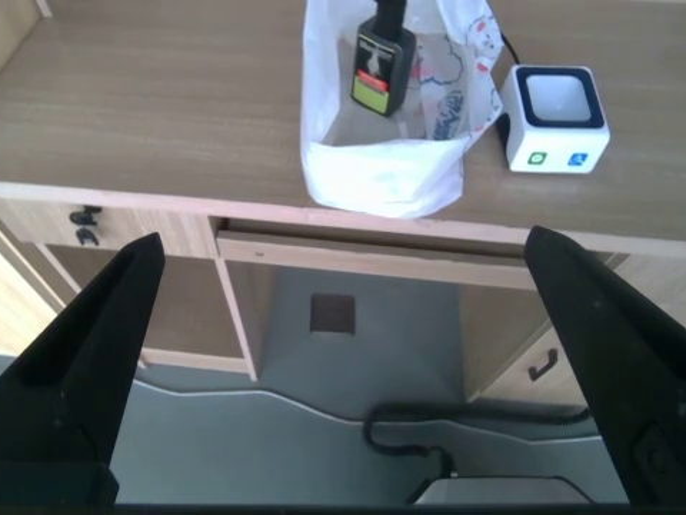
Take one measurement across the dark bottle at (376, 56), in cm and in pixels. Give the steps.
True span ≈ 6.2 cm
Edge pixels: (356, 54), (412, 60)
Span in the image = √((412 − 356)² + (60 − 54)²) = 56 px
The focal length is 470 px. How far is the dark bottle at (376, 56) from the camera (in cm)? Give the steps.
Distance = focal length × true span ÷ span in the image = 470 × 6.2 ÷ 56 = 52.0 cm
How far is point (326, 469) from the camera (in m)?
1.018
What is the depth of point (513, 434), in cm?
106.0
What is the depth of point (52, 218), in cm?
58.1
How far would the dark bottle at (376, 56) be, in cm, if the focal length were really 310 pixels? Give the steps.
Distance = focal length × true span ÷ span in the image = 310 × 6.2 ÷ 56 = 34.3 cm
